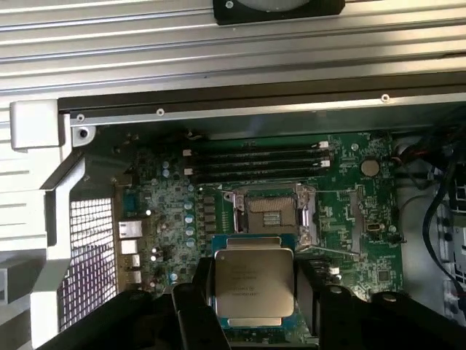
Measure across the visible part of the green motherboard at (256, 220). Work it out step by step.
Actual span ≈ 28.5 cm
Edges: (148, 225), (397, 214)
Span in the image = √((397 − 148)² + (225 − 214)²) = 249 px
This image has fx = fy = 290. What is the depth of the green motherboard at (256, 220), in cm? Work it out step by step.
Depth = focal length × actual span / span in the image = 290 × 28.5 / 249 = 33.2 cm
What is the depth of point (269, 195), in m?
0.325
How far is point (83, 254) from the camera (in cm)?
21.8
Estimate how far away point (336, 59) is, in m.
0.354
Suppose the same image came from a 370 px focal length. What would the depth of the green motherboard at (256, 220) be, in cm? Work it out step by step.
Depth = focal length × actual span / span in the image = 370 × 28.5 / 249 = 42.3 cm
